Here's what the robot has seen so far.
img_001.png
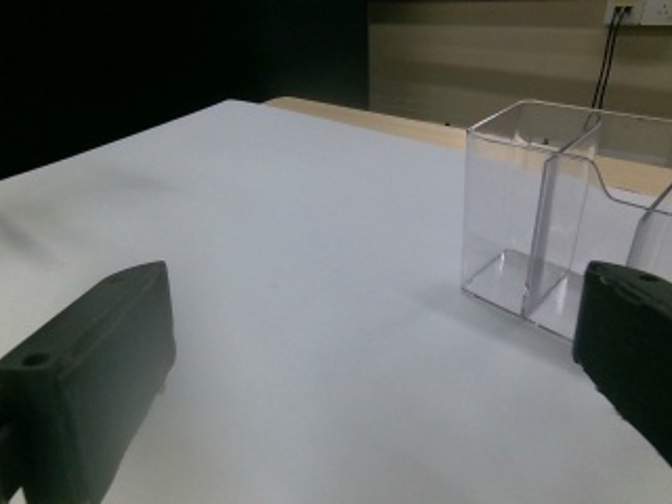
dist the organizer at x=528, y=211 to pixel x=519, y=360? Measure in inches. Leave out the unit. 3.0
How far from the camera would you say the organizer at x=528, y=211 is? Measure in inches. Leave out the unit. 8.6
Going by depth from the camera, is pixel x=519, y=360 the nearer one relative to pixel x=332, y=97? yes
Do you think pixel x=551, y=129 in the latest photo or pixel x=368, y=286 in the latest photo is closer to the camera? pixel x=551, y=129 in the latest photo
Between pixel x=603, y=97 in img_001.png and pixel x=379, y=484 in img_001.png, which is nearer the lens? pixel x=379, y=484 in img_001.png
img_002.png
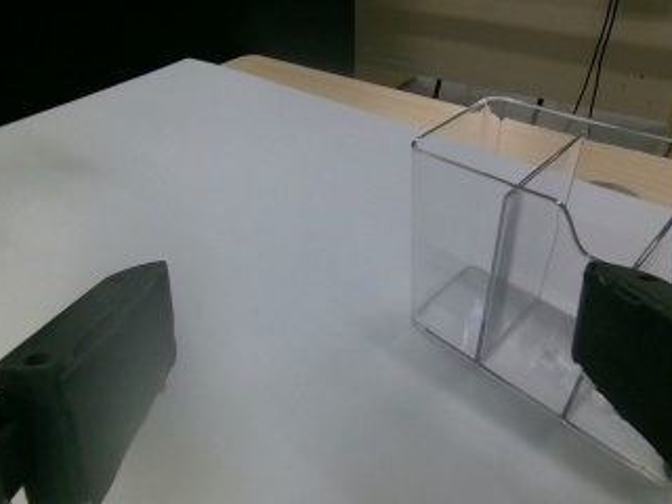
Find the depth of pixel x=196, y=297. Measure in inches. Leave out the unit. 10.5
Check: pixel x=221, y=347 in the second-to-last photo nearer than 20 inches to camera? yes
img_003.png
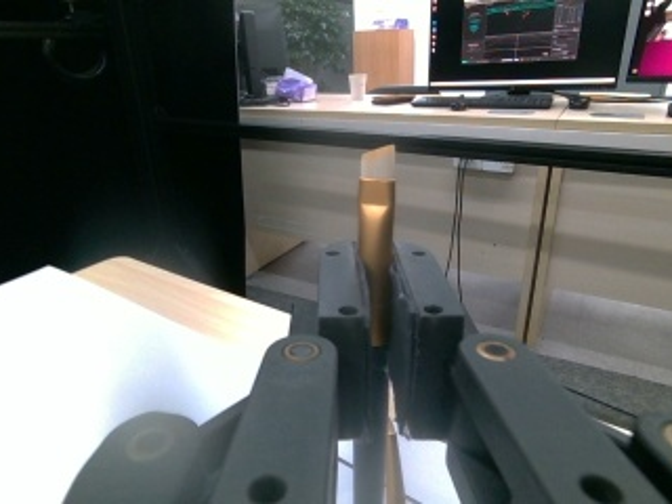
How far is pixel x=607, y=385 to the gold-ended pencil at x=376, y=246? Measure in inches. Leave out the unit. 61.3
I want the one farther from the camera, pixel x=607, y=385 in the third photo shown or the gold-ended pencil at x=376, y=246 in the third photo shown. pixel x=607, y=385 in the third photo shown
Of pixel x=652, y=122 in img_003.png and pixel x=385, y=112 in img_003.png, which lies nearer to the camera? pixel x=652, y=122 in img_003.png
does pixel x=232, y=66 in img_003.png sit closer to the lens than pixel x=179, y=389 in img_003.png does no
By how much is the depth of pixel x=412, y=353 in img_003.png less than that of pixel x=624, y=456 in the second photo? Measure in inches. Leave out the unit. 3.7
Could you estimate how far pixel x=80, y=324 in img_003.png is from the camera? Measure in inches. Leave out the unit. 19.1
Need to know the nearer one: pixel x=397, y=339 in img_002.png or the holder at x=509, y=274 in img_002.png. holder at x=509, y=274 in img_002.png
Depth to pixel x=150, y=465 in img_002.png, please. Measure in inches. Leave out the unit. 7.5
